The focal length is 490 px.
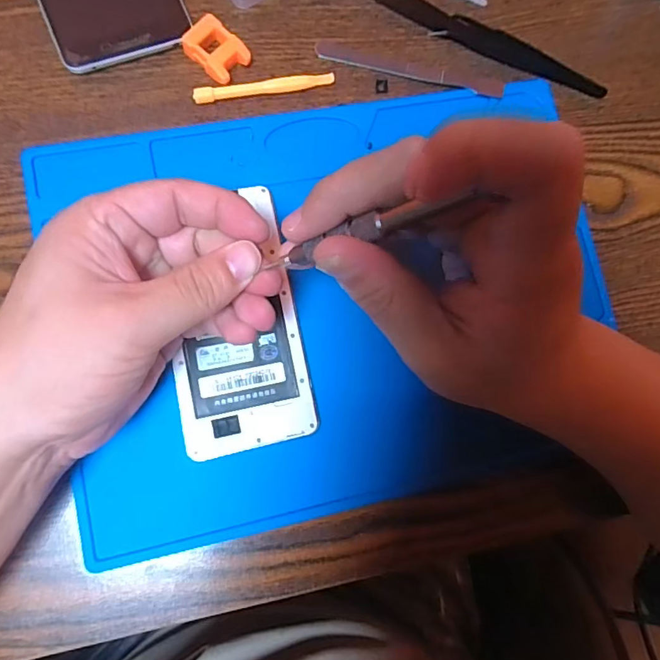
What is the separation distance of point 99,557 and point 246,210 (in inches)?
7.50

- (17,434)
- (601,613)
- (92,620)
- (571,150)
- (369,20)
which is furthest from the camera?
(601,613)

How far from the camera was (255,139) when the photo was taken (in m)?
0.28

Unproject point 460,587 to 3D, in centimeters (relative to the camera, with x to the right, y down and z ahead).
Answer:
(12.9, 25.6, 49.9)

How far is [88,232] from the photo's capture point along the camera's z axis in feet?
0.60

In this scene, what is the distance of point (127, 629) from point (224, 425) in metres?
0.11

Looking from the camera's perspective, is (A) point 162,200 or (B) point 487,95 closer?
(A) point 162,200

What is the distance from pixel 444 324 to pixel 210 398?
14.0 centimetres

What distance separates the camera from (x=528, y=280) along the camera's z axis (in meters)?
0.14

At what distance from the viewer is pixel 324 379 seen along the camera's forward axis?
274 millimetres

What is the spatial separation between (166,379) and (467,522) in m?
0.19

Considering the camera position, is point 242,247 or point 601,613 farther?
point 601,613

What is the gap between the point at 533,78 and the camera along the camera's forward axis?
0.32 m

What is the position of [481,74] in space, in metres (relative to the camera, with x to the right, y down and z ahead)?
(0.096, -0.164, 0.316)

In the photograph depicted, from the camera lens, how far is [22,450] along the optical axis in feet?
0.58

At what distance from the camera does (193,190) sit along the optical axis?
0.20m

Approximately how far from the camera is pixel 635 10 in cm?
34.3

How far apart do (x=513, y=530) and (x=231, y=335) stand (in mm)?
204

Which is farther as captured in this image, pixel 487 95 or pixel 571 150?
pixel 487 95

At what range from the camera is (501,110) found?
1.028 feet

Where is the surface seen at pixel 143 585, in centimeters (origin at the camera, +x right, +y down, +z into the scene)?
(-9.6, 13.1, 25.0)

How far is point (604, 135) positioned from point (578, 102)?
0.03 meters

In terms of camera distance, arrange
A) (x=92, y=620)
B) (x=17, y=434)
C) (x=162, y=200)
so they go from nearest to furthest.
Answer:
(x=17, y=434), (x=162, y=200), (x=92, y=620)
